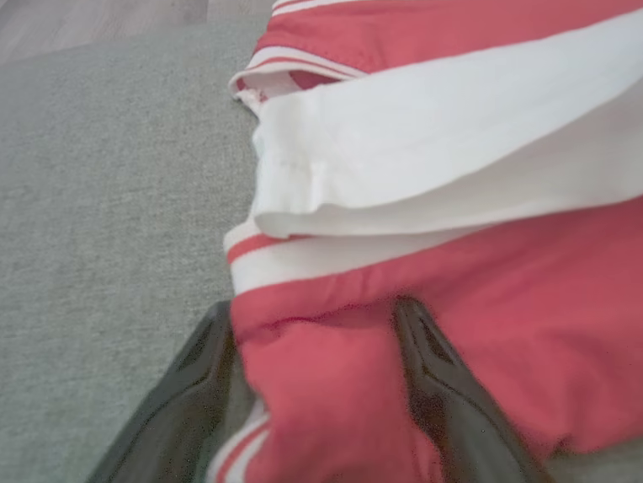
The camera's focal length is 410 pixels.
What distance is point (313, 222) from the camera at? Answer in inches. 3.6
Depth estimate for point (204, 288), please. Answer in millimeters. 105
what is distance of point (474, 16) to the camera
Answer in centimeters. 18.2
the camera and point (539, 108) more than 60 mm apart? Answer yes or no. Yes
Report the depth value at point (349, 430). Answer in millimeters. 70
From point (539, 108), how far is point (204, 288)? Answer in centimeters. 9.2
